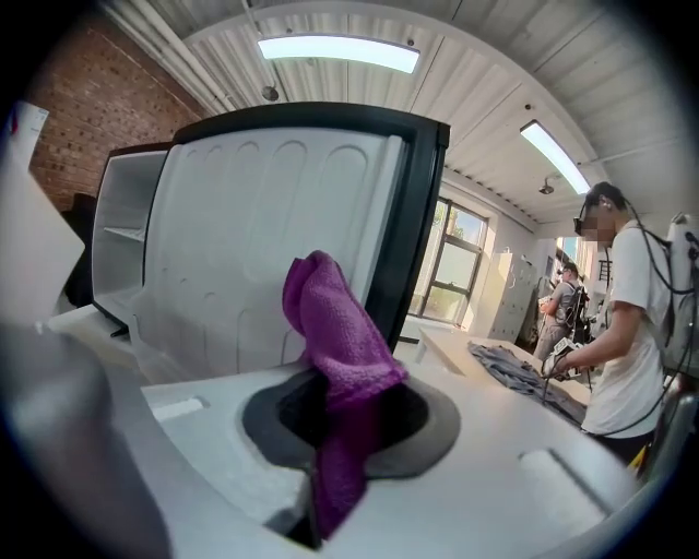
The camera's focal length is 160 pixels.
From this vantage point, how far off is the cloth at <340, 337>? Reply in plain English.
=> The camera sees the cloth at <340, 337> at a depth of 8.7cm.
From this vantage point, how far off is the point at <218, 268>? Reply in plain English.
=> The camera sees the point at <218, 268> at a depth of 15.2cm.
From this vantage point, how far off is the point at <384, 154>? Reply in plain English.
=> The camera sees the point at <384, 154> at a depth of 11.5cm.
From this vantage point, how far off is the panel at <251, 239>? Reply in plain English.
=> The camera sees the panel at <251, 239> at a depth of 14.4cm.
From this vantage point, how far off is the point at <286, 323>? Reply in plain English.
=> The camera sees the point at <286, 323> at a depth of 14.3cm.
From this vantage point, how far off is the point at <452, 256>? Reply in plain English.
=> The camera sees the point at <452, 256> at a depth of 273.8cm.
